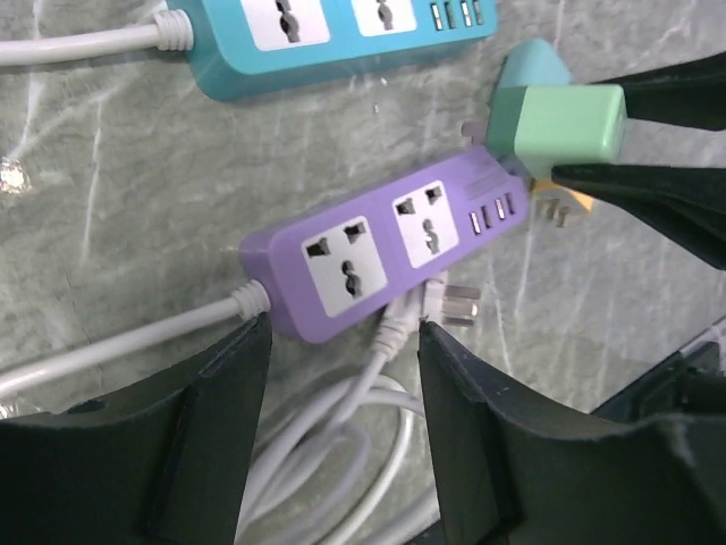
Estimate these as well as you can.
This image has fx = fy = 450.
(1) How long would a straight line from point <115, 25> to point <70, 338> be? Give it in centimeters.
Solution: 11.5
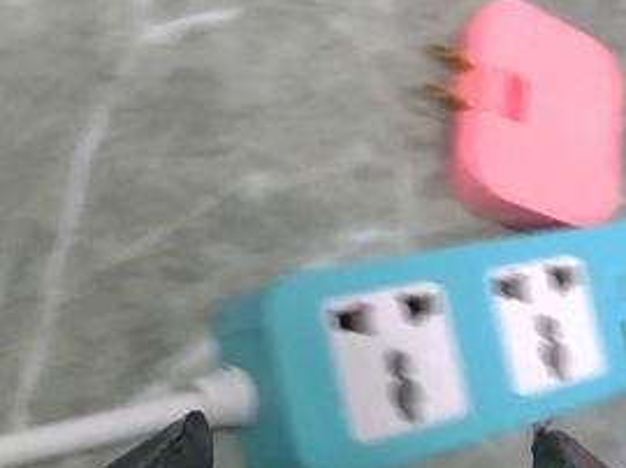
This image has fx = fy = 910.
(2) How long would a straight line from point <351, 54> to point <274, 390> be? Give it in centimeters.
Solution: 10.8
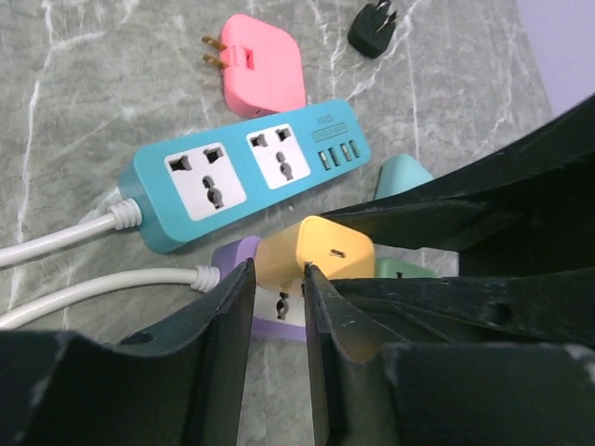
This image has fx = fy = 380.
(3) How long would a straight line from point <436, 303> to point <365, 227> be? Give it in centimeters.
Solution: 5.4
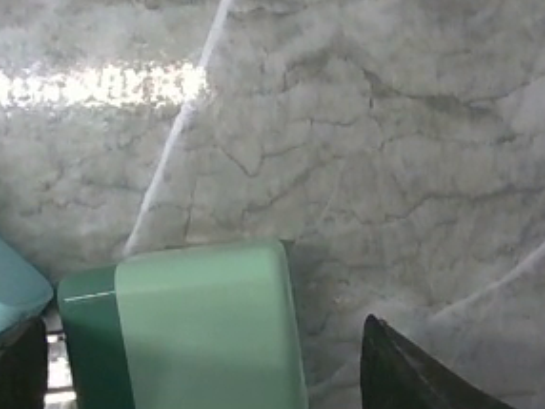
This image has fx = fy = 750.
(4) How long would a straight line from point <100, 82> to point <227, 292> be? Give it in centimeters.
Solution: 6.0
